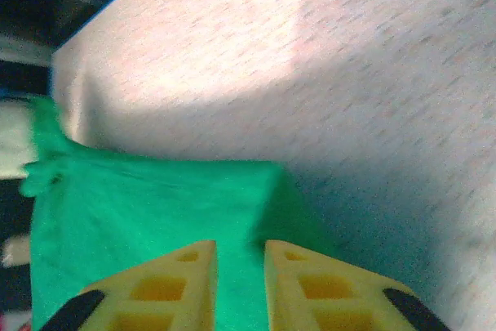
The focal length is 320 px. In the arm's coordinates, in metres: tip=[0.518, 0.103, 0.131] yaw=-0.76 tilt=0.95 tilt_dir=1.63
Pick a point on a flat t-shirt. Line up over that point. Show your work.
Flat t-shirt: pixel (153, 199)
Going straight down, the gripper lands at: (392, 221)
Offset right in the picture: about -0.201 m
Offset up in the picture: about 0.006 m
Picture right, in the arm's axes = (cos(yaw), sin(yaw)) = (cos(-0.76), sin(-0.76)) = (0.725, -0.689)
Picture up, in the arm's axes = (-sin(yaw), cos(yaw)) = (0.689, 0.725)
Move = offset right * picture right + offset up * picture up = -0.201 * (0.725, -0.689) + 0.006 * (0.689, 0.725) = (-0.142, 0.143) m
Target = tip + move = (0.518, 0.103) + (-0.142, 0.143) = (0.376, 0.246) m
Length of the move = sqrt((-0.142)^2 + 0.143^2) = 0.202 m
Lined up already (within 0.02 m)? 0.202 >= 0.02, so no
